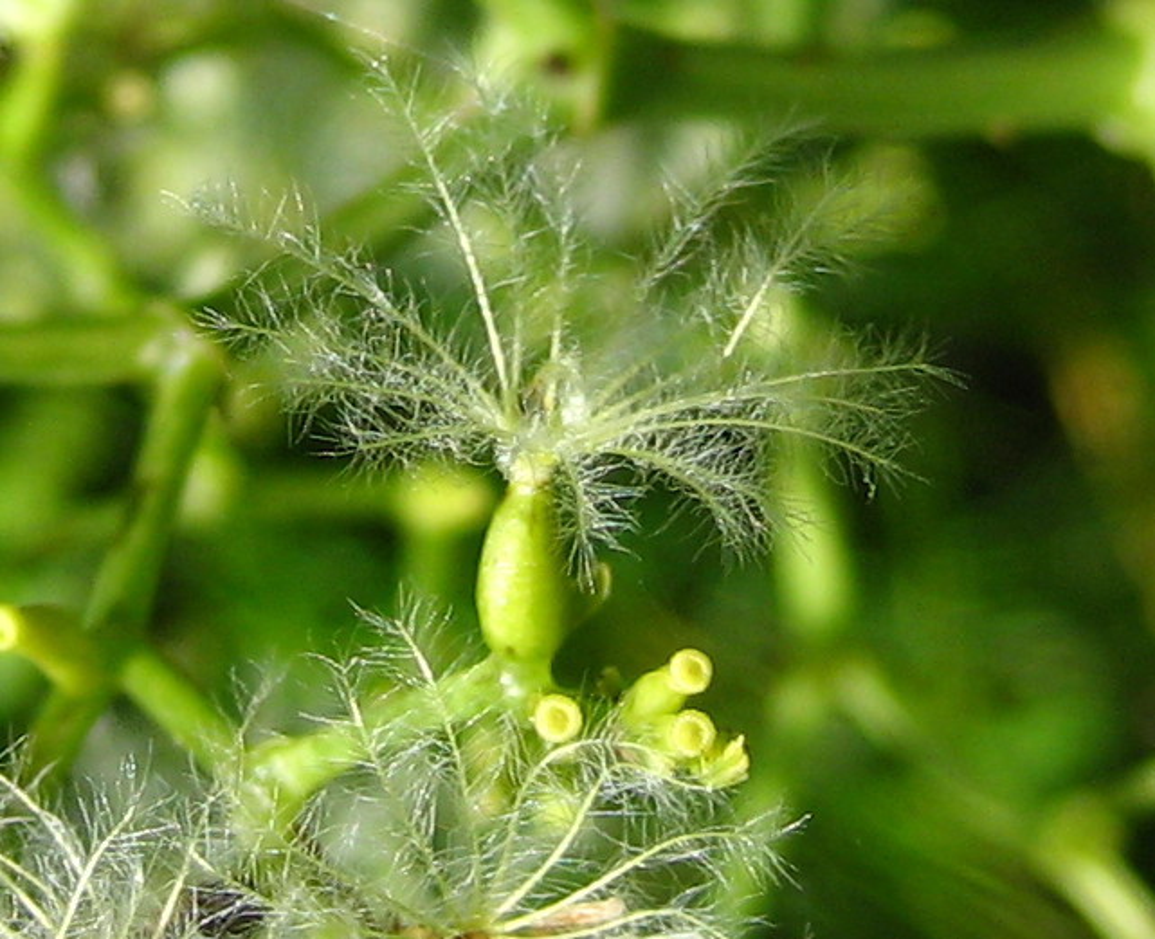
Prompt: depth of the yellow-green bud at pixel column 667, row 687
Response: 4.3 cm.

Prompt: Find the depth of the green seed pod.
Response: 4.4 cm.

Prompt: How far from the camera would you say the green stem at pixel column 887, row 83 is?
Response: 5.5 cm.

Prompt: what is distance of the dense hair cluster at pixel column 570, row 332 to the camera
Response: 4.7 cm.

Prompt: Check: point column 1073, row 626 nearer than 4 cm to camera?
Response: No.

Prompt: Need depth of point column 563, row 60 from the camera.
Response: 5.1 cm.

